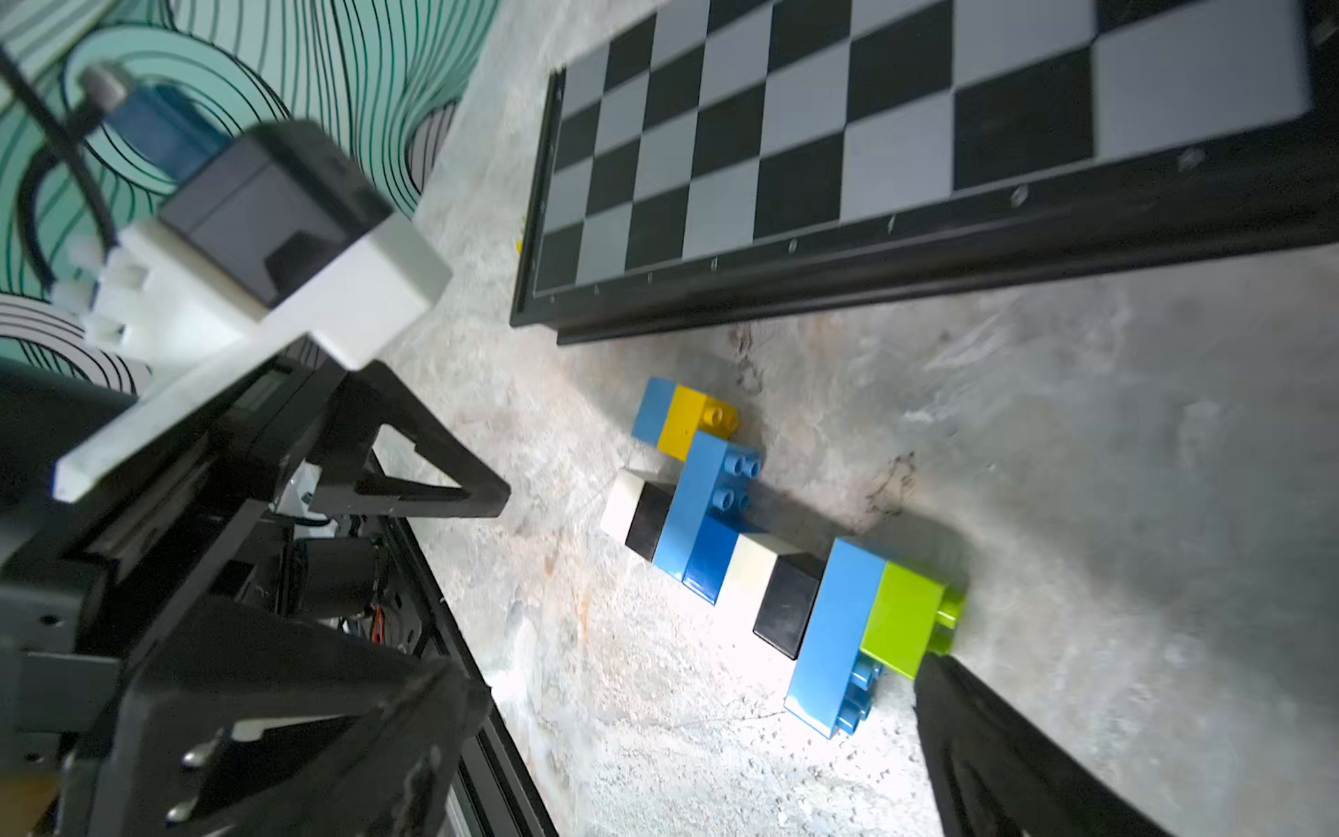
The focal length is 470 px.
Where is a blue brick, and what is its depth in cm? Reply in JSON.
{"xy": [834, 678], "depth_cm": 16.8}
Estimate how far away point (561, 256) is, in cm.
28.1
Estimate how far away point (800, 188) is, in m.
0.193
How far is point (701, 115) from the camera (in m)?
0.229
